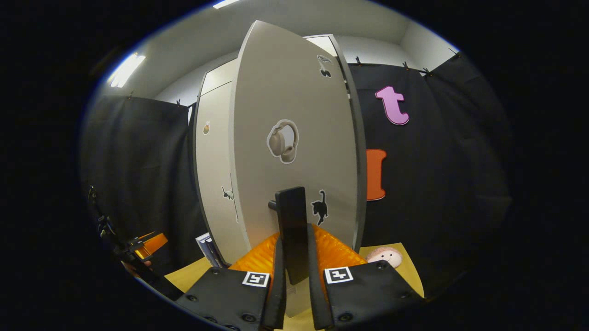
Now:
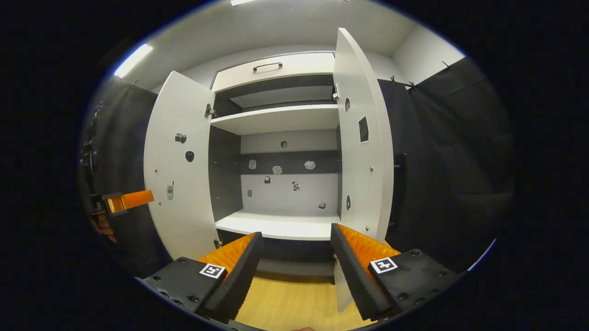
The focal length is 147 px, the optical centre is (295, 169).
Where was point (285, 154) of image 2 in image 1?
hidden
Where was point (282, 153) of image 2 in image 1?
hidden
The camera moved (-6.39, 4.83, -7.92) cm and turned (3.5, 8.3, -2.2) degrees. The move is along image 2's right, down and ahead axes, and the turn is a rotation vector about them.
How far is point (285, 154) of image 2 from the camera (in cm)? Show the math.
In image 1: hidden, so can't triangulate
Estimated depth ≈ 70.8 cm
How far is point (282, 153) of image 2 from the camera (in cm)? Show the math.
In image 1: hidden, so can't triangulate
Estimated depth ≈ 71.1 cm
